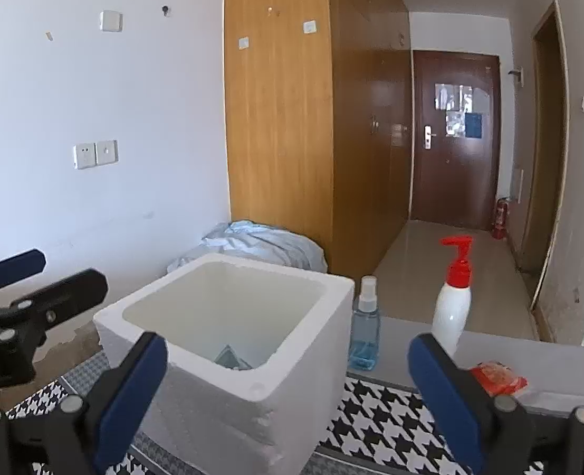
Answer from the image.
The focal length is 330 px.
camera to the white pump bottle at [452, 304] distance pls
(in feet) Answer in a sentence. The white pump bottle at [452, 304] sits 1.0 feet from the camera.
closer one? the point at [307, 289] / the blue spray bottle at [365, 330]
Answer in a sentence. Of the point at [307, 289] and the blue spray bottle at [365, 330], nearest the camera position is the point at [307, 289].
In terms of distance from the camera, does the point at [115, 159] exceed the point at [454, 28]? no
Which one is less deep in the scene, the red packet at [497, 375] or the point at [497, 322]? Answer in a sentence. Between the point at [497, 322] and the red packet at [497, 375], the nearer to the camera turns out to be the red packet at [497, 375].
Please determine how far apart the white pump bottle at [452, 304] and the blue spray bottle at [365, 330] are. (in feet) Answer in a sentence. The actual distance between the white pump bottle at [452, 304] and the blue spray bottle at [365, 330] is close to 0.4 feet.
